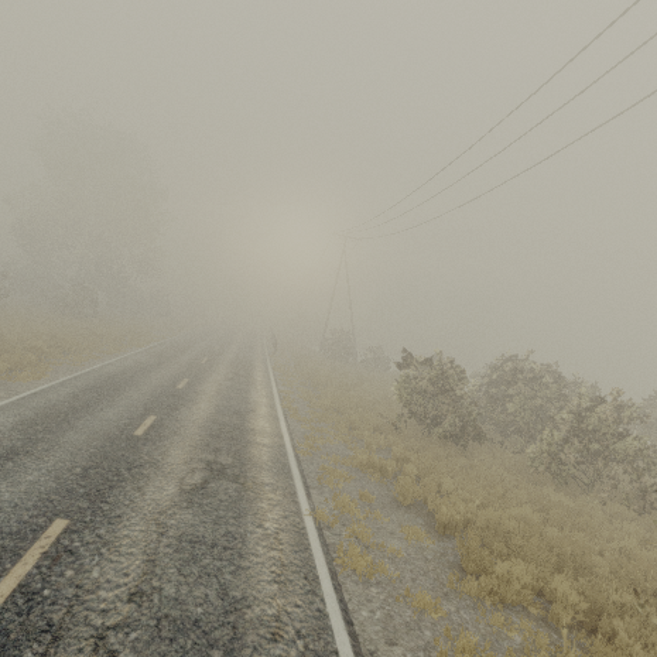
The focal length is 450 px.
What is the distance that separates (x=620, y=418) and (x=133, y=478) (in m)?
13.1

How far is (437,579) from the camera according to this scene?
7.41 metres

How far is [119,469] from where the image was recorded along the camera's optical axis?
8329 millimetres

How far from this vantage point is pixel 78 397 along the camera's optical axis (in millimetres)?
12658

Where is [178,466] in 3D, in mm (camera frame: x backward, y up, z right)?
(-9041, -2684, -2959)

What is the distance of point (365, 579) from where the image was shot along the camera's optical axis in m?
6.97

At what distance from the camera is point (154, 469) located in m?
8.66

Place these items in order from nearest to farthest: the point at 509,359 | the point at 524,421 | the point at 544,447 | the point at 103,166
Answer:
the point at 544,447 < the point at 524,421 < the point at 509,359 < the point at 103,166

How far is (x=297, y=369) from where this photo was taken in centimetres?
2781

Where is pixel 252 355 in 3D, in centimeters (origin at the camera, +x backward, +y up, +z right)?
(-3130, -177, -534)

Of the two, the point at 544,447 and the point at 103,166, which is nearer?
the point at 544,447

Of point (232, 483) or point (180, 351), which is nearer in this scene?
point (232, 483)

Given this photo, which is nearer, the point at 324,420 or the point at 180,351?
the point at 324,420

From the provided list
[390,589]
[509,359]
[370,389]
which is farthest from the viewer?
[370,389]

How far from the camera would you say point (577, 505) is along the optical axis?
11612 millimetres

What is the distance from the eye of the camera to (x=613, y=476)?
1258cm

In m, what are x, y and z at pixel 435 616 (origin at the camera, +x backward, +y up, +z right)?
(-6.40, -3.75, 1.39)

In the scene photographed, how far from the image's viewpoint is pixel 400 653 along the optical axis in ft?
18.5

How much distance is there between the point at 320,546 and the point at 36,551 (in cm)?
389

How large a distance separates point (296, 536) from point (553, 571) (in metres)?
4.47
